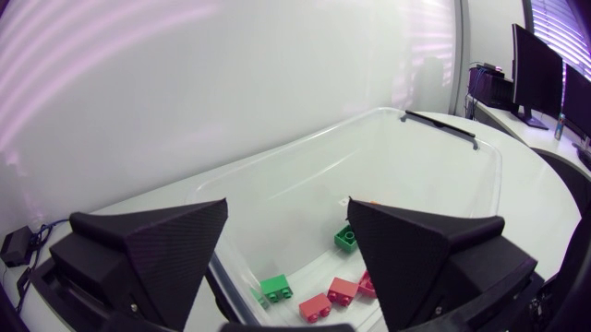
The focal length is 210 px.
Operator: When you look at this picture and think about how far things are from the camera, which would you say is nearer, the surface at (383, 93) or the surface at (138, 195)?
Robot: surface at (138, 195)
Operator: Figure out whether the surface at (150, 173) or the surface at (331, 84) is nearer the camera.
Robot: surface at (150, 173)
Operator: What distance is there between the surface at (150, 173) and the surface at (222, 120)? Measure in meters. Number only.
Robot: 0.226
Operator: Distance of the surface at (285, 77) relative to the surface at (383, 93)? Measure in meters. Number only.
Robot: 0.440
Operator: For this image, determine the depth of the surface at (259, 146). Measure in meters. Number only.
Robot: 0.561
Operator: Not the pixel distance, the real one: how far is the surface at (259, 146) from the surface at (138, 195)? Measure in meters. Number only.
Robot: 0.358
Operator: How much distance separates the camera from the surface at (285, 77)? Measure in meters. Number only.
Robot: 0.520
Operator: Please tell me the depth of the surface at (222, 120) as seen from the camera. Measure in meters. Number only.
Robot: 0.482
